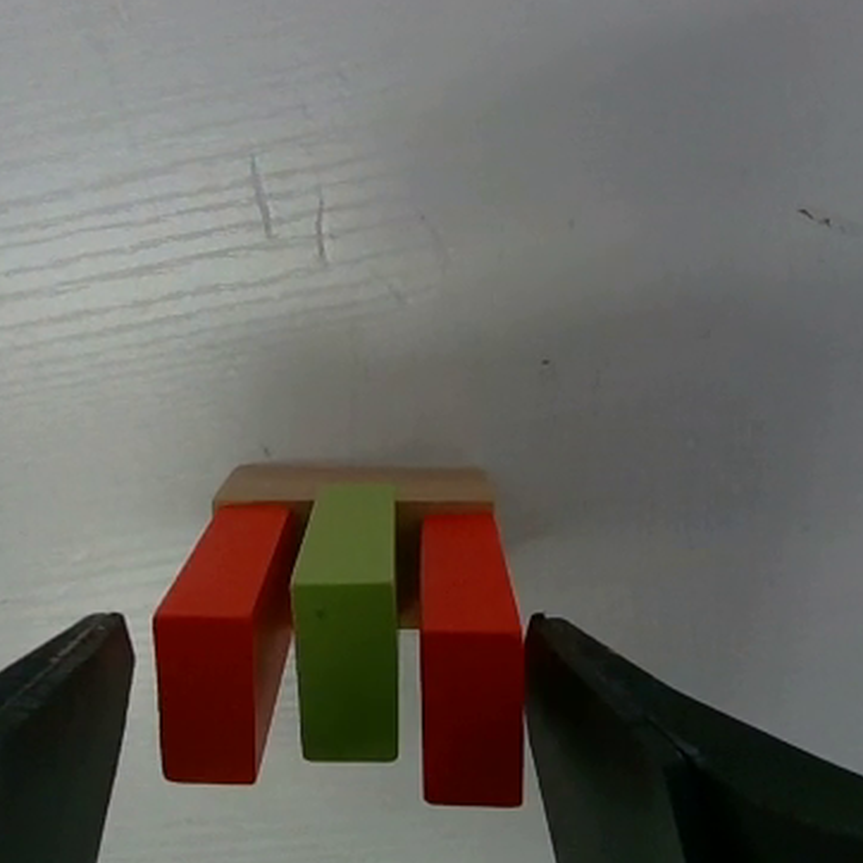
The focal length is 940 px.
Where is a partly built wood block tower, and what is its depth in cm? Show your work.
Pixel: (342, 618)
Edges: (153, 635), (520, 635)
Span in pixels = 520 − 153 = 367 px
Physical span ≈ 4.7 cm
Distance = focal length × physical span ÷ span in pixels = 940 × 4.7 ÷ 367 = 12.0 cm
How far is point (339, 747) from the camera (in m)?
0.125
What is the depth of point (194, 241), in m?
0.176
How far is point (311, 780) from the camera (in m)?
0.207
